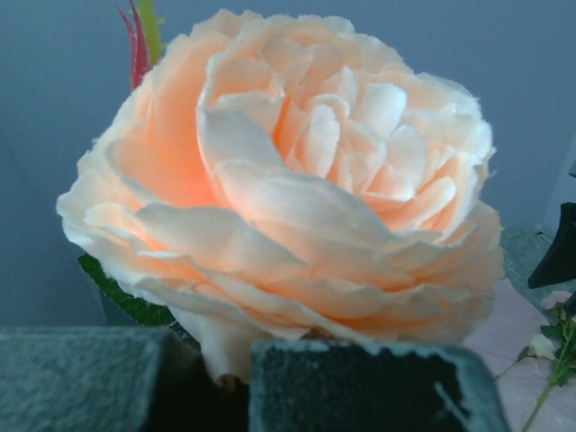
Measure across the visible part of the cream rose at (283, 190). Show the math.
Real size ≈ 8.6 cm
Endpoints: (143, 82), (468, 333)
Apparent size = √((468 − 143)² + (333 − 82)²) = 411 px
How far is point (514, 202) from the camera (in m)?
1.024
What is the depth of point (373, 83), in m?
0.086
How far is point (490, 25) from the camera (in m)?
0.745
